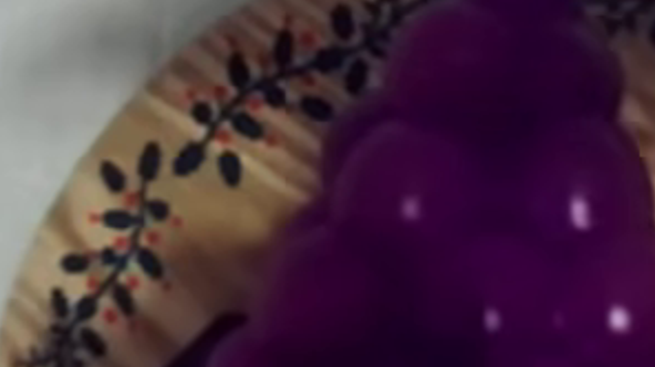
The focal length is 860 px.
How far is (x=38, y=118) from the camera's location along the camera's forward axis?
0.21 metres

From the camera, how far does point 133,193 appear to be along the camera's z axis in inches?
7.47

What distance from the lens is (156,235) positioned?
188 mm

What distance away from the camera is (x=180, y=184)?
0.613 ft

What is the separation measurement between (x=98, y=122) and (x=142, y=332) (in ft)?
0.17

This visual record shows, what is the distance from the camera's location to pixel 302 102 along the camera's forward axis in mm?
179

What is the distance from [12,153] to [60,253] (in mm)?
34

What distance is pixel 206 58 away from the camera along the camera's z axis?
18.5 cm

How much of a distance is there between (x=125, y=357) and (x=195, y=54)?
7.0 centimetres

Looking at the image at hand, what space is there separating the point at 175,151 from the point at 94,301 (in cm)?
4.0

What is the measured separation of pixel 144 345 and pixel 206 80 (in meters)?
0.06

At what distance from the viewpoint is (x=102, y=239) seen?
0.19 meters

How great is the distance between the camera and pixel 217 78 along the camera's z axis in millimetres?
184

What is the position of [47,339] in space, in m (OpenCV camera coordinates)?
(-0.068, 0.037, 0.197)

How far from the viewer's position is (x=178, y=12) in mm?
198

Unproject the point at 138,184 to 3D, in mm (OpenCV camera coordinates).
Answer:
(-42, 0, 189)

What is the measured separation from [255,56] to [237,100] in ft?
0.03

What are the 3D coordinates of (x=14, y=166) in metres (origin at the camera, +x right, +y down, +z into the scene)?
(-0.081, -0.004, 0.211)
